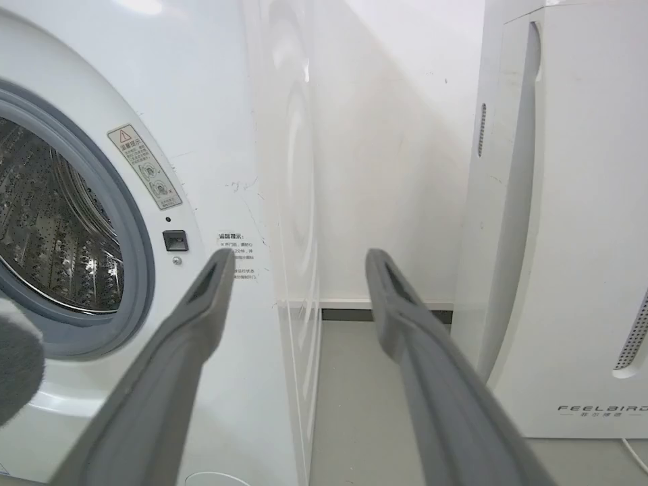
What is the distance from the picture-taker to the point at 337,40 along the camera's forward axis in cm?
67.1

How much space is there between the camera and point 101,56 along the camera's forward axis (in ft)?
0.78

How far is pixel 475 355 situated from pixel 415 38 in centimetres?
61.0

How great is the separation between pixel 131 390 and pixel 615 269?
560 mm

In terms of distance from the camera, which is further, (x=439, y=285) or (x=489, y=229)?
(x=439, y=285)

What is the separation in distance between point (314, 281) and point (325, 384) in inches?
9.38

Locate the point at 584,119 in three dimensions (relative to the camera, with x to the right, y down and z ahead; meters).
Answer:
(0.287, -0.136, 0.382)

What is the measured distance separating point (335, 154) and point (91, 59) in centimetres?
57.1

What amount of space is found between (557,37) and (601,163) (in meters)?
0.15

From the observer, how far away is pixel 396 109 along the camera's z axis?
0.72 metres

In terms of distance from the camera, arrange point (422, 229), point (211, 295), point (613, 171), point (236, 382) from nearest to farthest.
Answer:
point (211, 295) < point (236, 382) < point (613, 171) < point (422, 229)

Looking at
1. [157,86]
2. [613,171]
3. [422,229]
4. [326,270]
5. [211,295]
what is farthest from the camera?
[326,270]

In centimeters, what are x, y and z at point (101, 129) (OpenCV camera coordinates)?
(-19.8, -10.1, 27.7)

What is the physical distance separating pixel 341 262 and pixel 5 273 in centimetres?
68.3

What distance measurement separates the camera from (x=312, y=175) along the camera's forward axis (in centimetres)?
76.2

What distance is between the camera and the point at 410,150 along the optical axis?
75.1 centimetres

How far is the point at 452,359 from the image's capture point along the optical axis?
75 mm

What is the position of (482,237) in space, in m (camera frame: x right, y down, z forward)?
(0.255, -0.010, 0.559)

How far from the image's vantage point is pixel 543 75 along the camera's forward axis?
37.5 cm

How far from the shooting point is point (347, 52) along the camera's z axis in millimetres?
679

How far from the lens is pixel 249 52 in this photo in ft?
0.77

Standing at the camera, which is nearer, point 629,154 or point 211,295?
point 211,295

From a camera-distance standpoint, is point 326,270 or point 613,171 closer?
point 613,171
